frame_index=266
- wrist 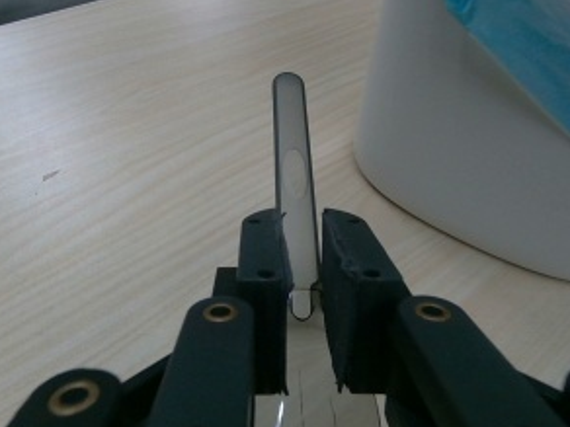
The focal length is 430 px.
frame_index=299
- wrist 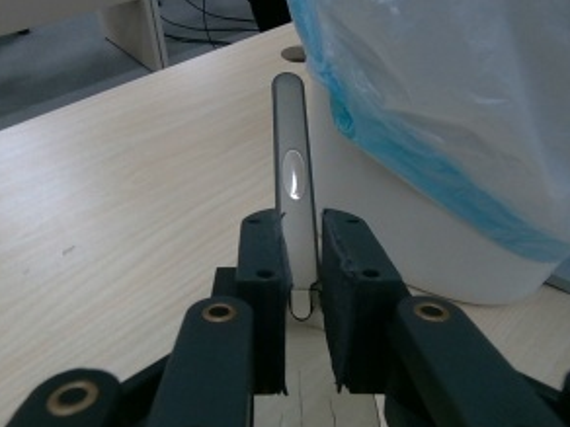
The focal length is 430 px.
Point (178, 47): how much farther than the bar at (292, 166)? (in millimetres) 1842
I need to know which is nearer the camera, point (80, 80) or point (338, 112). point (338, 112)
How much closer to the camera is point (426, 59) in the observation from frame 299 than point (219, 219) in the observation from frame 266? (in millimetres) 67
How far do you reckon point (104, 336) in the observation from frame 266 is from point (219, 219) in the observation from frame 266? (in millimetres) 85
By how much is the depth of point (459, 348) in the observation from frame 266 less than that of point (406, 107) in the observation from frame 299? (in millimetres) 128
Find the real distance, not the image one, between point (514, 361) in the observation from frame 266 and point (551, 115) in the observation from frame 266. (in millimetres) 114
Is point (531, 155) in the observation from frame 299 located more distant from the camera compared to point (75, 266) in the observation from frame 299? no
